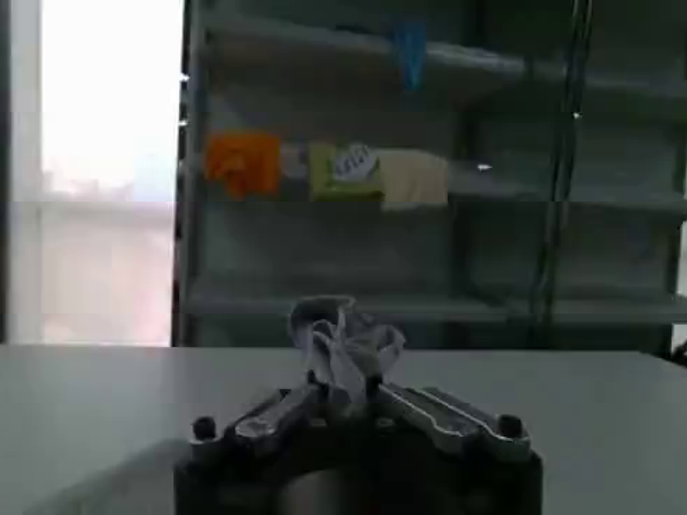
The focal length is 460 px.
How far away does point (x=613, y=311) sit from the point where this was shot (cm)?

Maybe 148.7cm.

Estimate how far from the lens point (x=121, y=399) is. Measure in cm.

Somewhere near 44.9cm.

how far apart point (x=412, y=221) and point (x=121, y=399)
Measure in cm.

Best guess: 129.6cm.

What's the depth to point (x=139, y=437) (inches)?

15.2in from the camera.

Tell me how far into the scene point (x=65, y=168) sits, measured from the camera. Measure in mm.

Somewhere near 1537mm.

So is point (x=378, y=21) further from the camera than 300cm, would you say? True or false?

false

